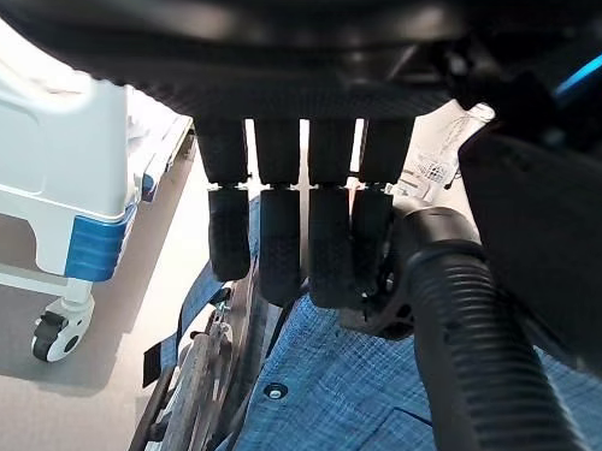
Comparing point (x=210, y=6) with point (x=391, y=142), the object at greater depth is point (x=391, y=142).
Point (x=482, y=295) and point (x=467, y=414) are 26 mm apart.
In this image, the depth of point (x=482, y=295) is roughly 72 mm.
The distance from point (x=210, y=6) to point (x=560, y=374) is 219 mm.
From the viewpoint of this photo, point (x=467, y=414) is 54 mm away.
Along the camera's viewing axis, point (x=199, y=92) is 63 mm out.
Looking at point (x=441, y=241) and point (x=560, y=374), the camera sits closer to point (x=441, y=241).
